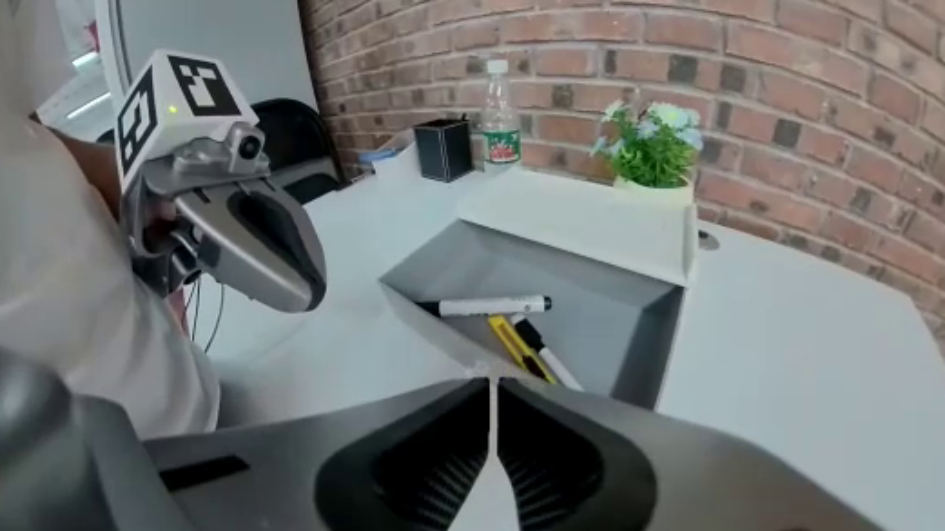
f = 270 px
Ignore everything else; how wide is the box at x=443, y=138?
Options: 12 cm | 7 cm | 4 cm | 2 cm
Answer:
12 cm
Please compute the straight-line distance between the box at x=443, y=138 and the marker at x=516, y=303.
Options: 39 cm | 80 cm | 9 cm | 19 cm
Answer:
39 cm
distance from camera to the box at x=443, y=138?
Options: 25 cm | 51 cm | 72 cm | 35 cm
Answer:
51 cm
I want to know how far the marker at x=516, y=303 is from the camera.
Options: 216 cm | 52 cm | 106 cm | 26 cm
Answer:
26 cm
